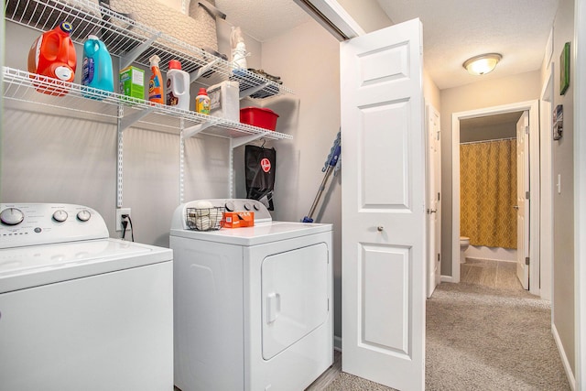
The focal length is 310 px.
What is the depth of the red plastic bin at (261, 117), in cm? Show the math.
Edges: (239, 112), (277, 121)
Physical size ≈ 27.0 cm
Apparent size = √((277 − 239)² + (121 − 112)²) = 39 px
Depth = focal length × physical size ÷ apparent size = 310 × 27.0 ÷ 39 = 214.6 cm
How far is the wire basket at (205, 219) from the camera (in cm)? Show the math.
Edges: (185, 219), (222, 218)
Physical size ≈ 19.1 cm
Apparent size = √((222 − 185)² + (219 − 218)²) = 37 px
Depth = focal length × physical size ÷ apparent size = 310 × 19.1 ÷ 37 = 160.0 cm
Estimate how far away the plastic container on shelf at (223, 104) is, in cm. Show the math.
Edges: (228, 80), (228, 120)
Physical size ≈ 24.7 cm
Apparent size = 120 − 80 = 40 px
Depth = focal length × physical size ÷ apparent size = 310 × 24.7 ÷ 40 = 191.4 cm
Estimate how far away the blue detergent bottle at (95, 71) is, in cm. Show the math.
Edges: (97, 36), (97, 100)
Physical size ≈ 27.1 cm
Apparent size = 100 − 36 = 64 px
Depth = focal length × physical size ÷ apparent size = 310 × 27.1 ÷ 64 = 131.3 cm
